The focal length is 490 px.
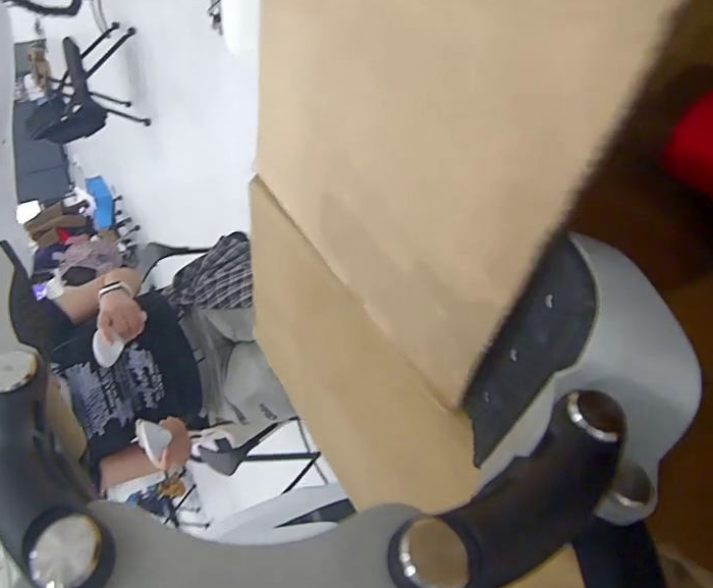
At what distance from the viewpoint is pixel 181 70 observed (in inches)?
80.38

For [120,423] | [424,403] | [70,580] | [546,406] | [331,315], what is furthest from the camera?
[120,423]

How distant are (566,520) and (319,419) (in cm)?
15.8

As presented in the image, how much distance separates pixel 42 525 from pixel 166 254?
112.8 centimetres

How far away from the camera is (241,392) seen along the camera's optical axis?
99.9 centimetres

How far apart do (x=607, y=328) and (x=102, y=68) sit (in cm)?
354.8

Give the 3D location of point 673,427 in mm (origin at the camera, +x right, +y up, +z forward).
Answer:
(49, -21, 85)

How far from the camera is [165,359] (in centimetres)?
99.9

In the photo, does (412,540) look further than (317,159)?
No

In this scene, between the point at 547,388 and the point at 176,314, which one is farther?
the point at 176,314

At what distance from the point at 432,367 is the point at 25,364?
92 millimetres

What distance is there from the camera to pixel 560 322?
9.0 cm

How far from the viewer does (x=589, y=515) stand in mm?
75

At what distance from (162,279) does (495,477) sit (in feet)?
3.82

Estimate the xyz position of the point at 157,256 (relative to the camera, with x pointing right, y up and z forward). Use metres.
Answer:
(-0.480, 0.082, 1.108)

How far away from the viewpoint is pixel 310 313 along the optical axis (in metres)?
0.19

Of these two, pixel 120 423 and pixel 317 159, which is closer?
pixel 317 159

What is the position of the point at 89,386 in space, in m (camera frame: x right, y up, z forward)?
(-0.550, -0.197, 0.954)

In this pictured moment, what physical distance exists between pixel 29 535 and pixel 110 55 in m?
3.15

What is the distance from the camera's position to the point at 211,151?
2064 millimetres

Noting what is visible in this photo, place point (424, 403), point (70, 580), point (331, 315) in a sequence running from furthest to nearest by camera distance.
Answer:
point (331, 315) → point (424, 403) → point (70, 580)

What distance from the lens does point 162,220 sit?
297.1cm

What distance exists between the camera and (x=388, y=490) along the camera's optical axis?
0.18 metres
